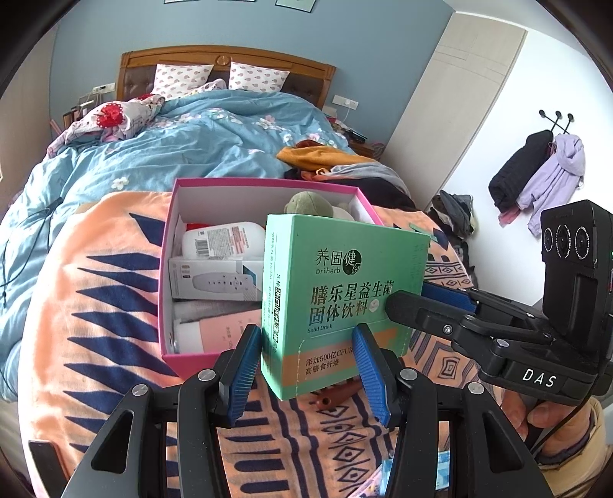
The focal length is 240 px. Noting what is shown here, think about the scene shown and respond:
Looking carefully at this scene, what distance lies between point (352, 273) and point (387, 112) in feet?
7.96

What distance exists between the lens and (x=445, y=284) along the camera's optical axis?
1.540 ft

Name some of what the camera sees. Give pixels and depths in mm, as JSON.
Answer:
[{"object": "patterned blanket", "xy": [115, 345], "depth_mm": 209}, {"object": "green box", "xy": [341, 303], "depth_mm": 111}]

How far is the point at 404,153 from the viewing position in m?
1.93

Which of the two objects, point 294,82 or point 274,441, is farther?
point 294,82

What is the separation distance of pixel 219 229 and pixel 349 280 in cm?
23.9

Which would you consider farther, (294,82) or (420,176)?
(420,176)

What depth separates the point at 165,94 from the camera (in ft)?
3.48

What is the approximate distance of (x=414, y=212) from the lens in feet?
2.12

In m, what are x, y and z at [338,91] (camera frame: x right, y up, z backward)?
(0.273, 1.576, -1.628)

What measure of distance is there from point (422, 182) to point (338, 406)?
6.629 feet

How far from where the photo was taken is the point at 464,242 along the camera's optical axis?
1438 millimetres

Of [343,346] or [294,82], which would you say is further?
[294,82]

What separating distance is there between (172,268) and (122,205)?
0.893 feet

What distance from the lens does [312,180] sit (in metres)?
0.79

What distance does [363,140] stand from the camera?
5.904ft

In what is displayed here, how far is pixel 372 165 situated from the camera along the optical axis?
0.78 m

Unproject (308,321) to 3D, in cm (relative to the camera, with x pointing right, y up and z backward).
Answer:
(0.0, -2.3, -10.3)
